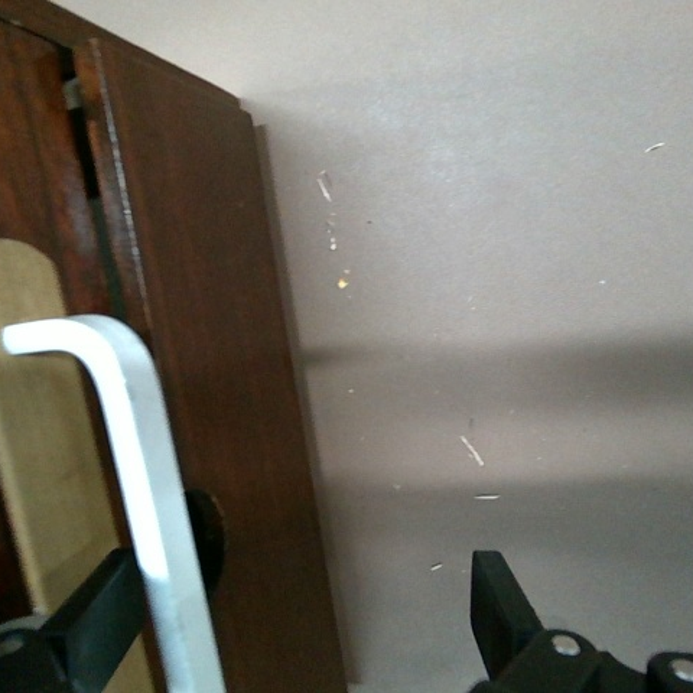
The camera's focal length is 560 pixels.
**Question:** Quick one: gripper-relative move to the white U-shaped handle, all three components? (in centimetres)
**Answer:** 4.5cm to the left, 6.7cm up and 2.9cm back.

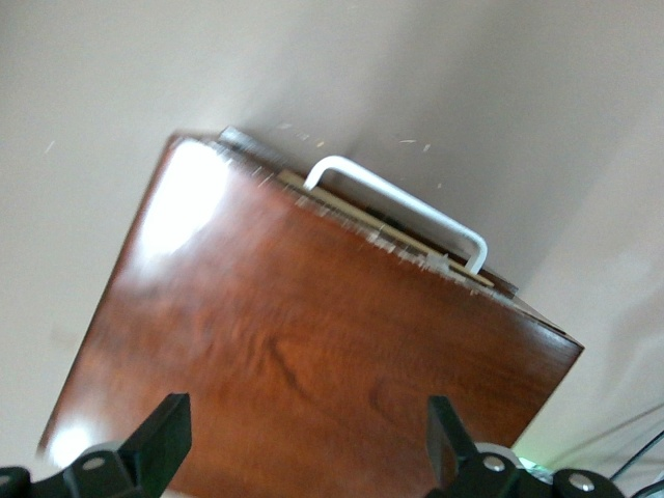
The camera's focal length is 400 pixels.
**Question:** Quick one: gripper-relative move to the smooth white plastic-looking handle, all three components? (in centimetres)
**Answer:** 1.2cm to the right, 11.9cm up and 15.9cm forward.

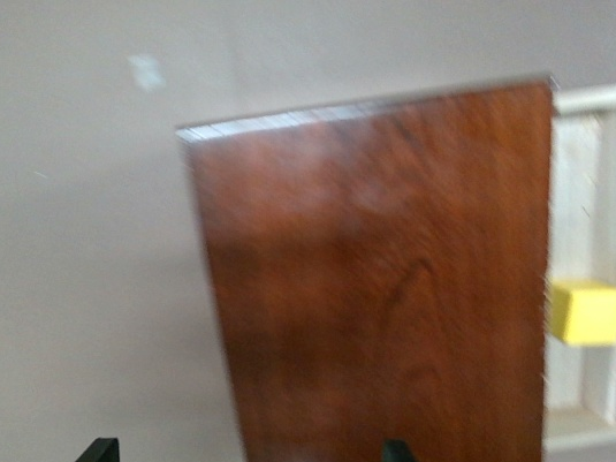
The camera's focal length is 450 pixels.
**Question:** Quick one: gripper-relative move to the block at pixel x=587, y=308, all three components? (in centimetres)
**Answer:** 28.5cm to the right, 1.8cm up and 23.4cm forward.

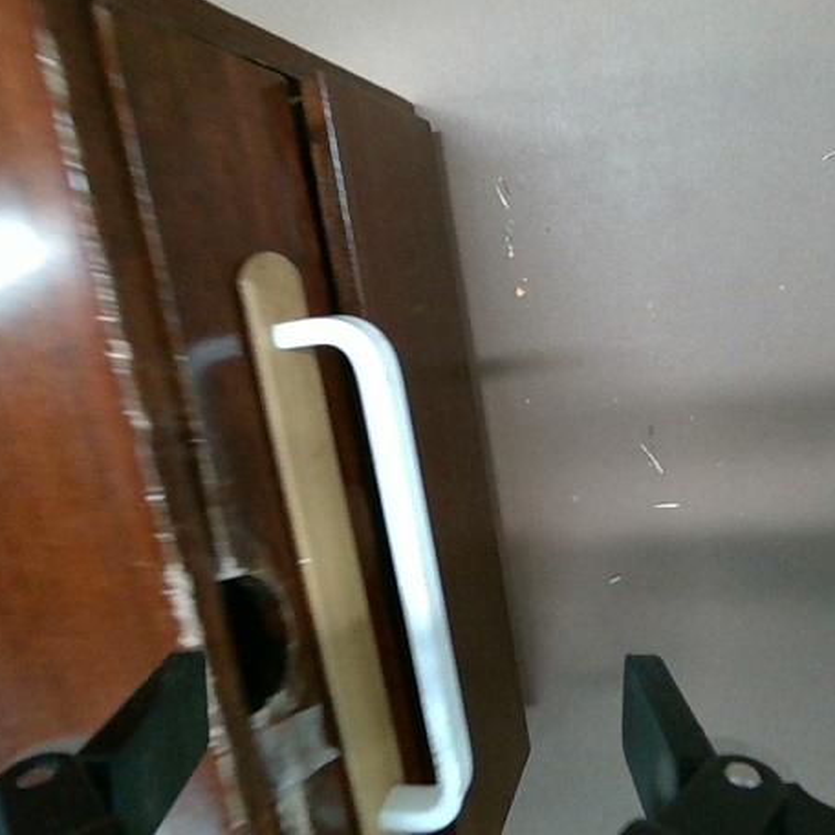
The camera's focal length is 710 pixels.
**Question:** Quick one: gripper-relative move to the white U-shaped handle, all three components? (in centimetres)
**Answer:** 0.5cm to the left, 6.8cm down and 4.8cm forward.

